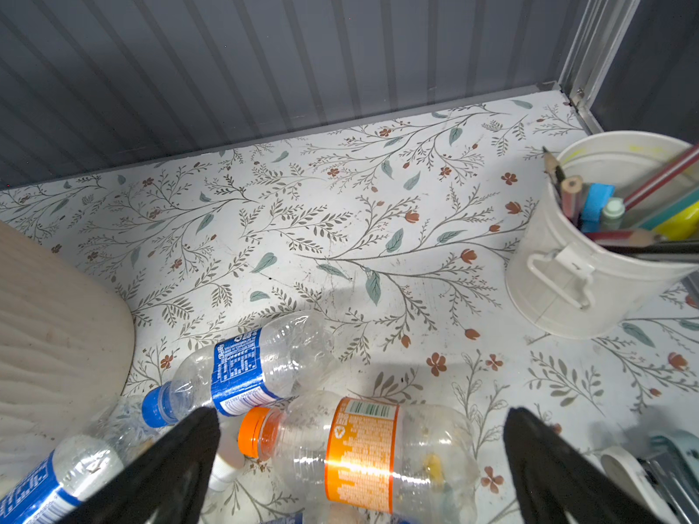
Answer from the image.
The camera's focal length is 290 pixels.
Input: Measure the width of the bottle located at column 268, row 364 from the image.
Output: about 0.053 m
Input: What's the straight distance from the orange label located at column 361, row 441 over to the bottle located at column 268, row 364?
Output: about 0.083 m
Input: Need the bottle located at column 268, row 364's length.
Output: about 0.155 m
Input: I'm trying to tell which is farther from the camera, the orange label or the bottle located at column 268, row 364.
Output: the bottle
